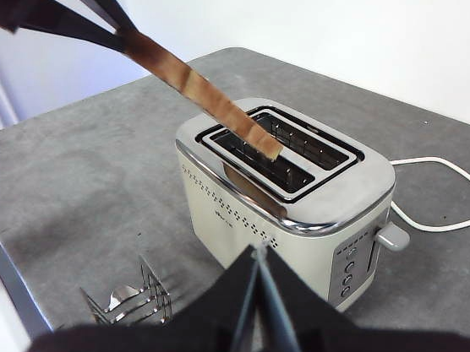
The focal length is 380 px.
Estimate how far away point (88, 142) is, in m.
0.760
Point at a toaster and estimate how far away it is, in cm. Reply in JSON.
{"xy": [265, 223], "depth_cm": 35.0}
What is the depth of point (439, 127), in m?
0.760
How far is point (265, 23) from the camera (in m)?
1.039
